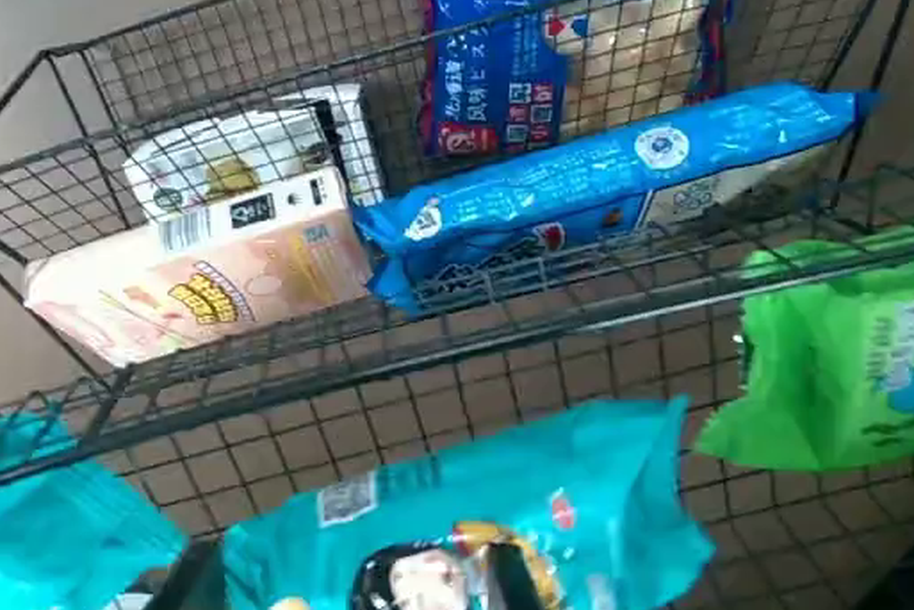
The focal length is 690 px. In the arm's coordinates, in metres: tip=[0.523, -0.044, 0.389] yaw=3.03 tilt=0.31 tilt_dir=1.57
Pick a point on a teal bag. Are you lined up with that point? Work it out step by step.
Teal bag: pixel (449, 580)
Where the gripper would land: (360, 538)
Gap right in the picture ≈ 0.020 m
Gap up in the picture ≈ -0.005 m
Picture right, in the arm's axes = (cos(yaw), sin(yaw)) = (cos(3.03), sin(3.03)) = (-0.994, 0.111)
Picture up, in the arm's axes = (-sin(yaw), cos(yaw)) = (-0.111, -0.994)
Move = gap right · picture right + gap up · picture up = 0.020 · (-0.994, 0.111) + (-0.005) · (-0.111, -0.994) = (-0.019, 0.007) m
Target = tip + move = (0.523, -0.044) + (-0.019, 0.007) = (0.504, -0.037) m
Length of the move = √((-0.019)² + 0.007²) = 0.02025 m
Lined up (within 0.02 m)? 0.02025 ≥ 0.02, so no
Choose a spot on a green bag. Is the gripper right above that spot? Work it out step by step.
Green bag: pixel (850, 382)
Where the gripper would land: (360, 538)
Gap right in the picture ≈ 0.098 m
Gap up in the picture ≈ 0.046 m
Picture right, in the arm's axes = (cos(yaw), sin(yaw)) = (cos(3.03), sin(3.03)) = (-0.994, 0.111)
Picture up, in the arm's axes = (-sin(yaw), cos(yaw)) = (-0.111, -0.994)
Move = gap right · picture right + gap up · picture up = 0.098 · (-0.994, 0.111) + 0.046 · (-0.111, -0.994) = (-0.103, -0.035) m
Target = tip + move = (0.523, -0.044) + (-0.103, -0.035) = (0.420, -0.079) m
Length of the move = √((-0.103)² + (-0.035)²) = 0.109 m
Lined up (within 0.02 m)? 0.109 ≥ 0.02, so no
